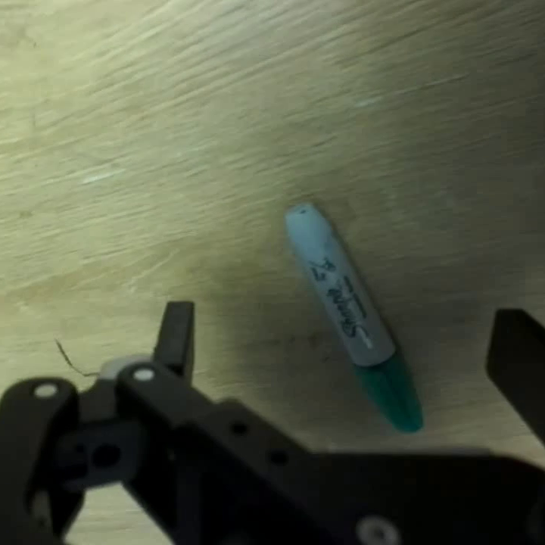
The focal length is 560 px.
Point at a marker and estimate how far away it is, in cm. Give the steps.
Position in the image: (375, 358)
Opposite edges: (335, 329), (374, 309)
Apparent size = √((374 − 335)² + (329 − 309)²) = 44 px
True size ≈ 2.0 cm
Depth = focal length × true size ÷ apparent size = 560 × 2.0 ÷ 44 = 25.5 cm
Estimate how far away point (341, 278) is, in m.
0.244
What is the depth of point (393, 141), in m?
0.222
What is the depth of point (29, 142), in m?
0.237
